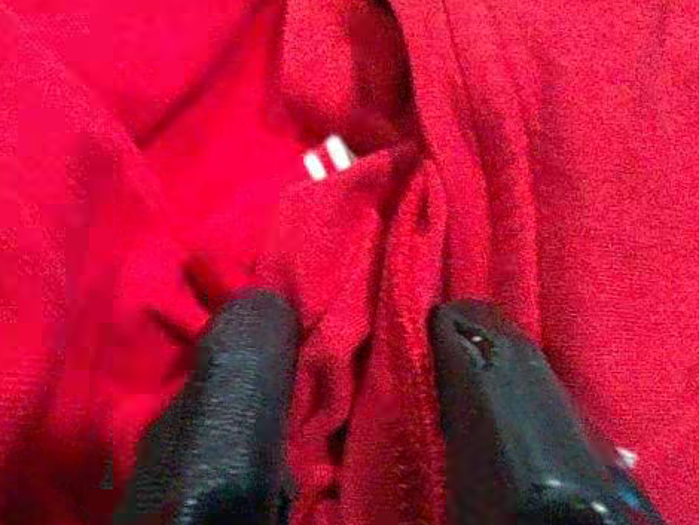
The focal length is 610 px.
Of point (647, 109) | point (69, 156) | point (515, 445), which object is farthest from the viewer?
point (647, 109)

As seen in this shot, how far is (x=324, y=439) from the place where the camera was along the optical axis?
100 millimetres

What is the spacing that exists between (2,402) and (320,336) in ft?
0.153

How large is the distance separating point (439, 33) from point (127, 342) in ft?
0.258

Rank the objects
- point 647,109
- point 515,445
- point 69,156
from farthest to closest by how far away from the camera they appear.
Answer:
point 647,109 → point 69,156 → point 515,445

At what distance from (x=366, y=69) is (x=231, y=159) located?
34 millimetres

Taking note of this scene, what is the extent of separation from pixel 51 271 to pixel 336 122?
0.068 meters

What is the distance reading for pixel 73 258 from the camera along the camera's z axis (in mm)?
90

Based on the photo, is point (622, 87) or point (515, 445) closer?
point (515, 445)

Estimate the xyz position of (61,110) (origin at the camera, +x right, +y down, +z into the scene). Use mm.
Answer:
(-43, -23, 89)

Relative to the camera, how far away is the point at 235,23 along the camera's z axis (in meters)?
0.128

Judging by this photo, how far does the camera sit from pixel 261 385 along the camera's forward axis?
72mm

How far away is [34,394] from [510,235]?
0.256 feet

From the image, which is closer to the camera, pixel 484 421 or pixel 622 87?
pixel 484 421

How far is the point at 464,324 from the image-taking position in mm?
87

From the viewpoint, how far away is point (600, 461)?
0.064 metres

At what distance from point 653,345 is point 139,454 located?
0.264 feet

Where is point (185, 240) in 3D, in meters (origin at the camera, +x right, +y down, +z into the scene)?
(-0.031, -0.004, 0.113)

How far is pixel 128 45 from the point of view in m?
0.110

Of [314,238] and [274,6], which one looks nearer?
[314,238]

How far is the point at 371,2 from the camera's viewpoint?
0.425 ft

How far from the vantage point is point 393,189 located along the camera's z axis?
111mm

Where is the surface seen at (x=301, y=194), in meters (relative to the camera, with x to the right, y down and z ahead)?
(-0.009, -0.012, 0.111)
